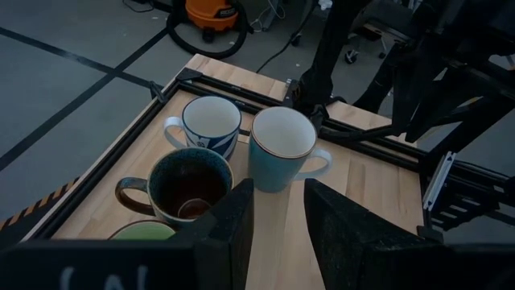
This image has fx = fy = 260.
**Question:** Would moving the gripper 17 in in its pointing direction leave it still before the dark brown mug at 190,181? Return a boolean.
**Answer:** False

**Question:** how far is the dark brown mug at 190,181 off the gripper centerline, left or right? (in inches) Answer in a sentence.
**Answer:** The left-right offset of the dark brown mug at 190,181 with respect to the end effector is 4.2 in left.

**Question:** Relative to where the hand is now, is the pale handle at 172,122 left or right? Answer in a sentence.
**Answer:** To bring the tool in line with the pale handle at 172,122, nudge it left.

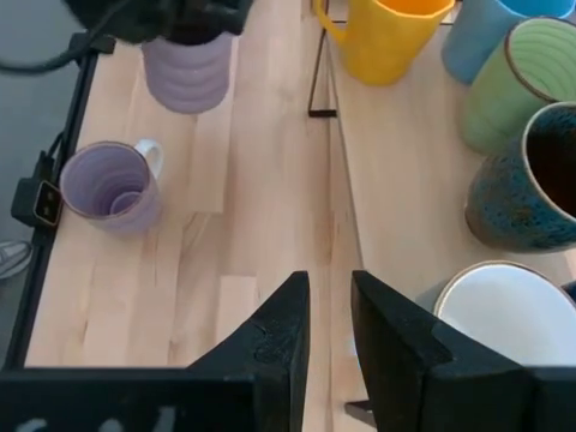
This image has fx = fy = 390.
**Question:** Would moving the gripper 5.8 in in its pointing direction leave it still before the purple mug at 112,172? Return a boolean.
**Answer:** True

**Question:** how far is the blue mug at 461,53 off the gripper centerline, left or right? (in inches) Answer in a sentence.
**Answer:** The left-right offset of the blue mug at 461,53 with respect to the end effector is 6.2 in right.

**Question:** Relative to where the hand is now, is the handle at 149,149 left or right? Answer in a sentence.
**Answer:** To bring the tool in line with the handle at 149,149, nudge it left.

